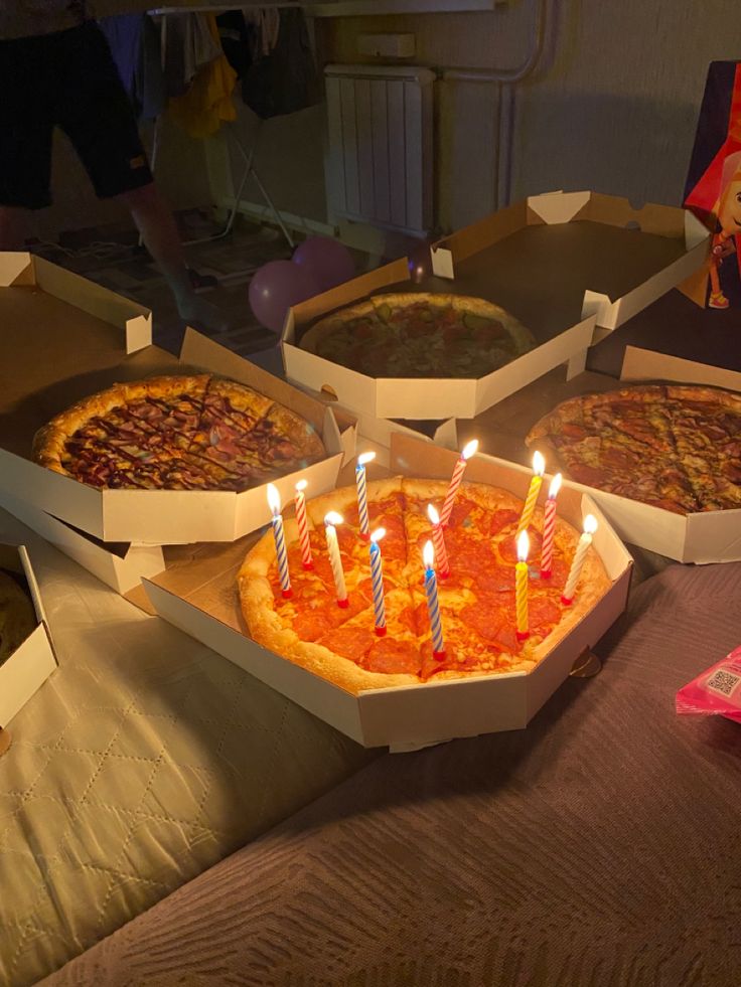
Measured point to point, the open cardboard pizza box near (410,704) and the red striped candle near (549,527) are 0.22m apart.
The direct distance between the lit birthday candle near (433,601) and the baked pizza crust near (349,669) works out to 0.09m.
The red striped candle near (549,527) is at a depth of 0.97m.
The distance between the camera and the lit birthday candle near (433,601) comes out to 0.88m.
